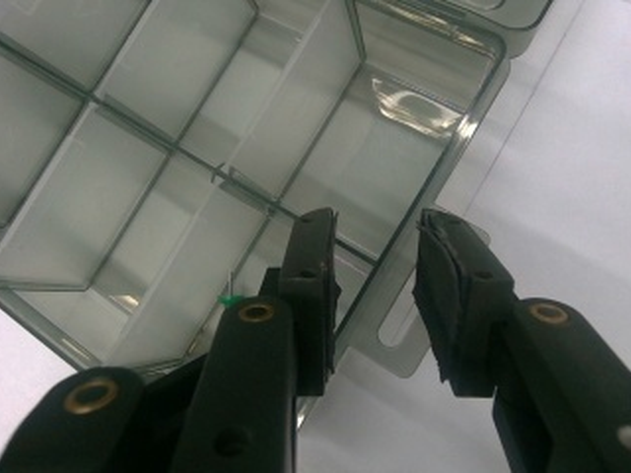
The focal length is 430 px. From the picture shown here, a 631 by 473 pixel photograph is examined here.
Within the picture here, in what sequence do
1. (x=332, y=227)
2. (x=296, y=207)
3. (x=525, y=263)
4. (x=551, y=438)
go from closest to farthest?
(x=551, y=438)
(x=332, y=227)
(x=525, y=263)
(x=296, y=207)

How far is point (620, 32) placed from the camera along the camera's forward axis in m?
0.134

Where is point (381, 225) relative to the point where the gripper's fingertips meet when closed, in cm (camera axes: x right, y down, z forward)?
(0.6, -1.0, 3.1)

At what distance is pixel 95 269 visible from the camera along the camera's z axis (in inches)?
6.50

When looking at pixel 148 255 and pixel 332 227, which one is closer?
pixel 332 227

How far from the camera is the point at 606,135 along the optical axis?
0.426 feet

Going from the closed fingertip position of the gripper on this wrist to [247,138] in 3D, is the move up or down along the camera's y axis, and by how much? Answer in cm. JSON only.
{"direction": "up", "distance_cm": 3.2}

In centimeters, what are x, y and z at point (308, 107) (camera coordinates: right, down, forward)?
(-0.2, -4.1, 13.6)

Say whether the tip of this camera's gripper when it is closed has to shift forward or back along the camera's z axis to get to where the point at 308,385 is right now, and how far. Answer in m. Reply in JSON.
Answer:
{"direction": "back", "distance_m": 0.032}

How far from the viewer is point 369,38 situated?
0.500 feet

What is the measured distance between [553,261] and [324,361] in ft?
0.292

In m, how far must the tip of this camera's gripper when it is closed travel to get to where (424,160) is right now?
0.049

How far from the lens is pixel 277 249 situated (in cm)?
15.0

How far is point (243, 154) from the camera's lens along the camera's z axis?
11.8 centimetres

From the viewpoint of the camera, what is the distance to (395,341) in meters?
0.137

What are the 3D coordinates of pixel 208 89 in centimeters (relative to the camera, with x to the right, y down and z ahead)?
(-4.1, -5.6, 16.6)

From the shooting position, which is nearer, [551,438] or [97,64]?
[551,438]

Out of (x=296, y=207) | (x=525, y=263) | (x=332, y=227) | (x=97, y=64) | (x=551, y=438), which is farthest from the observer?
(x=97, y=64)

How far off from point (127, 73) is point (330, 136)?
2.62 inches

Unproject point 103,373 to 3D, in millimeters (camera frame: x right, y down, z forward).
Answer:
(-30, 19, 62)

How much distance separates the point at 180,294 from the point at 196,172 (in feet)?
0.178

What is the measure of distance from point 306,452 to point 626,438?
0.111 m

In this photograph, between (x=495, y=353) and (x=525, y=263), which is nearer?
(x=495, y=353)

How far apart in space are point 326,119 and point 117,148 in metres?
0.070

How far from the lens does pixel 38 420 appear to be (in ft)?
0.177

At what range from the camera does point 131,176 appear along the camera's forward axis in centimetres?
15.6

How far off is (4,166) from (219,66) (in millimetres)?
89
